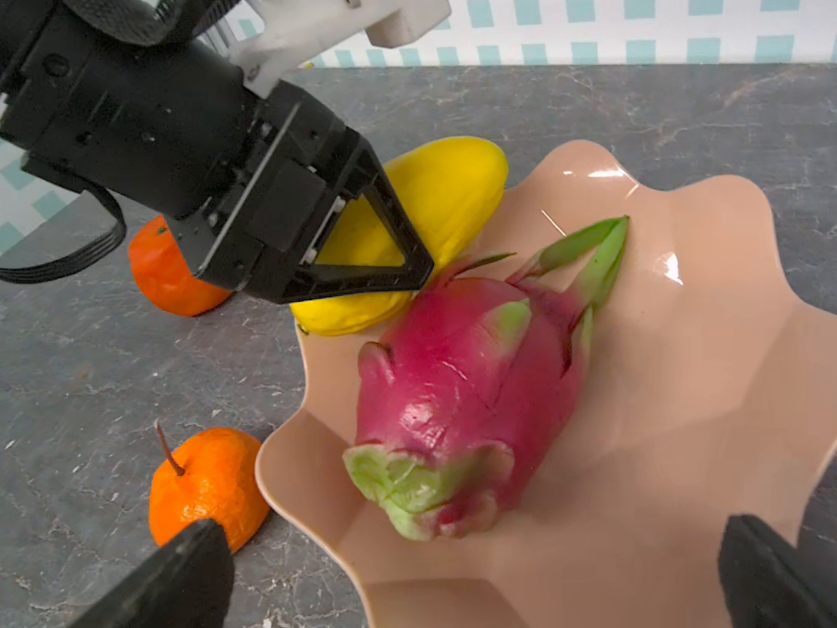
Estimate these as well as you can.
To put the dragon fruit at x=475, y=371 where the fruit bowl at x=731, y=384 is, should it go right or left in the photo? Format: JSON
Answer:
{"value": "right"}
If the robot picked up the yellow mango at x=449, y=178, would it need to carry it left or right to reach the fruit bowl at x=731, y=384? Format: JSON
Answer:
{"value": "right"}
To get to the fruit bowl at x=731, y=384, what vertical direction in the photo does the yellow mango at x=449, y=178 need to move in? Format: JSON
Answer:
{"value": "down"}
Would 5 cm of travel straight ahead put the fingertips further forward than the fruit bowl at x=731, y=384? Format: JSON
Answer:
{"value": false}
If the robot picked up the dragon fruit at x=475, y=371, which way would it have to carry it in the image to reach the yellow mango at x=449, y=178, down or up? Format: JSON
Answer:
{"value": "up"}
